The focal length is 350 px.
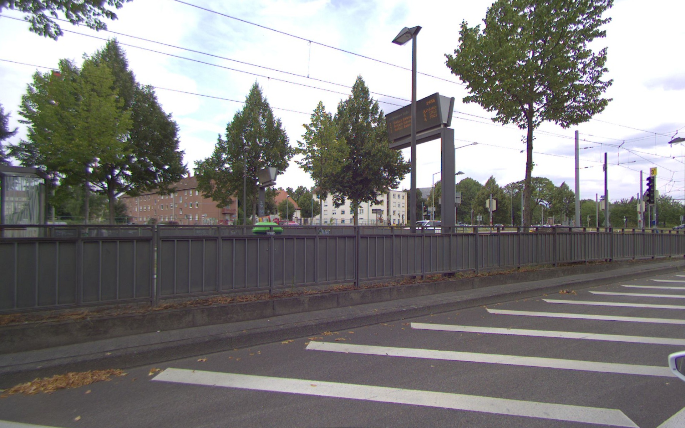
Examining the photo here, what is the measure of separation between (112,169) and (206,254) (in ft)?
92.8

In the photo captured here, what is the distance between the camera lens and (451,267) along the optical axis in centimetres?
671

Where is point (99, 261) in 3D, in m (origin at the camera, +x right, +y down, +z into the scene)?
(-2.72, 0.48, 3.89)

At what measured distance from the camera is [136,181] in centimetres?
2658

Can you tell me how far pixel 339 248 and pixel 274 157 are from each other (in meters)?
23.2

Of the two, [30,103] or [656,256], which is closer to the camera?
[656,256]

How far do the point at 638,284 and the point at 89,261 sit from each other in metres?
10.3

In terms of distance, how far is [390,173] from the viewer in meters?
35.8

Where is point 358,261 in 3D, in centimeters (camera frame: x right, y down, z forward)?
(21, 69, 561)

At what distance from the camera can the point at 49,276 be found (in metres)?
3.67

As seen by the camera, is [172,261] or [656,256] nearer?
[172,261]

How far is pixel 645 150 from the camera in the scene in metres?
18.2

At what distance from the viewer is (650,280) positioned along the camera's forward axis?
8.24 metres

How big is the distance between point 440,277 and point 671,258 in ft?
33.6

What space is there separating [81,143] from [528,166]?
47.5 ft

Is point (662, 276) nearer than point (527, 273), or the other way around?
point (527, 273)

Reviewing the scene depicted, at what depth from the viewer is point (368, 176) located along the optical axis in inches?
1372

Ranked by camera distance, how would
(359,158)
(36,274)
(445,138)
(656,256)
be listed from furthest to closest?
1. (359,158)
2. (656,256)
3. (445,138)
4. (36,274)

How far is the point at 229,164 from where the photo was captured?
28140mm

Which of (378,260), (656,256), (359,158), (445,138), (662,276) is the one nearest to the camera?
(378,260)

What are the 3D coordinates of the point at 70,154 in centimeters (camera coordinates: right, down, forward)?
(-1036, -225, 1324)

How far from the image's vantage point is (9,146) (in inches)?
796

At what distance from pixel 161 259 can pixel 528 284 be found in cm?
646
